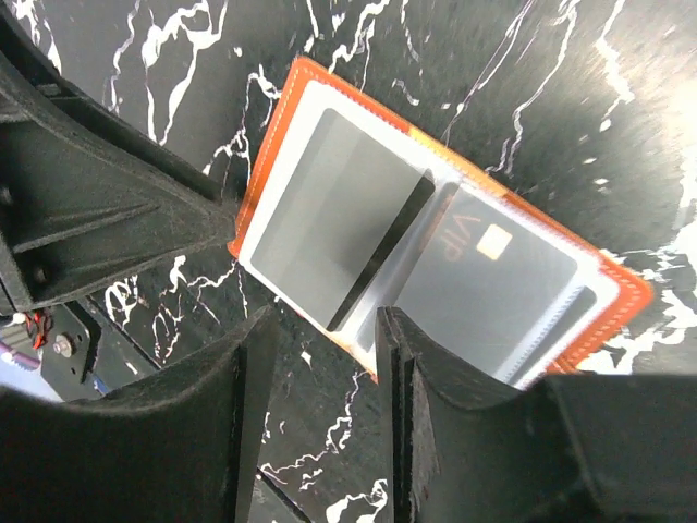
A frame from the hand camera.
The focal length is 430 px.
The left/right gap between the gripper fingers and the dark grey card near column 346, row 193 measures 0.8 cm right.
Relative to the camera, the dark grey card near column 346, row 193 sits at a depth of 17.3 cm.
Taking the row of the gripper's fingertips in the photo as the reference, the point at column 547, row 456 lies below it.
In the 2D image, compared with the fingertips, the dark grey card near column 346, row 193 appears higher.
